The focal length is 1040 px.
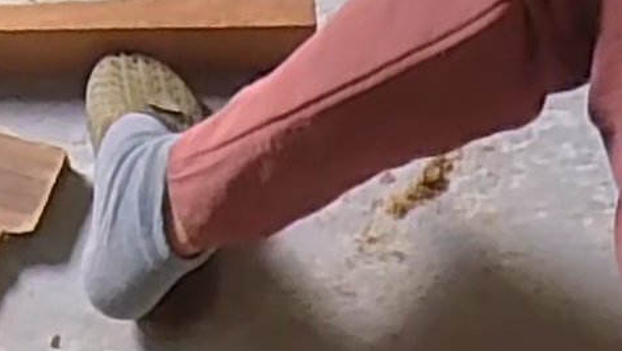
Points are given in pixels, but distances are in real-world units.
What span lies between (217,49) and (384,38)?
28.2cm

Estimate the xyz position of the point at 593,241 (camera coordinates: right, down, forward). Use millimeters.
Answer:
(186, 43, 735)

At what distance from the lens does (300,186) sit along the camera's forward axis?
57.2 cm

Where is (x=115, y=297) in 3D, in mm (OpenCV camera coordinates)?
(-119, 75, 629)

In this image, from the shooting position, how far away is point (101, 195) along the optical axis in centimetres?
64.1

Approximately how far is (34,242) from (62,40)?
159 millimetres

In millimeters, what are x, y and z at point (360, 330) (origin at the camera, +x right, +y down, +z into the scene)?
(31, 99, 687)

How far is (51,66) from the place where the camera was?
30.35 inches

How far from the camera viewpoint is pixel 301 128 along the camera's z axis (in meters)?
0.55

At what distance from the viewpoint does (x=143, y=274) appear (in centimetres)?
61.0

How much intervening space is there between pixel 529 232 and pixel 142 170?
0.906 feet

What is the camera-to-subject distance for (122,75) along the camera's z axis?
29.25 inches

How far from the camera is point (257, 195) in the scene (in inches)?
22.69

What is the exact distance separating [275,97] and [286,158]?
33 millimetres

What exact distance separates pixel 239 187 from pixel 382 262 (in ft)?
0.57

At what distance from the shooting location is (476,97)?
52.6 cm

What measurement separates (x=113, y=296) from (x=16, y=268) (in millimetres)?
96

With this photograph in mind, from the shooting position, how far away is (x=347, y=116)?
535 millimetres

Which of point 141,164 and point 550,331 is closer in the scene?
point 141,164
